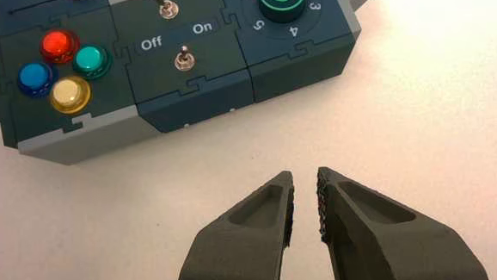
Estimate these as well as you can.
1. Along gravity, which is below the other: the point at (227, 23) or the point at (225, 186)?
the point at (225, 186)
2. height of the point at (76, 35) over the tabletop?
about 8.8 centimetres
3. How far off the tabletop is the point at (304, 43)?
about 8.8 centimetres
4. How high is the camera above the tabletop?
about 38.6 centimetres
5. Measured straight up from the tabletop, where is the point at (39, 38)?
about 8.8 centimetres
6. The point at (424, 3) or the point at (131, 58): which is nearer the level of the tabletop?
the point at (424, 3)
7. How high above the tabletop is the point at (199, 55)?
about 8.7 centimetres
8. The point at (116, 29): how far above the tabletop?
about 8.7 centimetres
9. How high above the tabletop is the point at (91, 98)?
about 8.8 centimetres
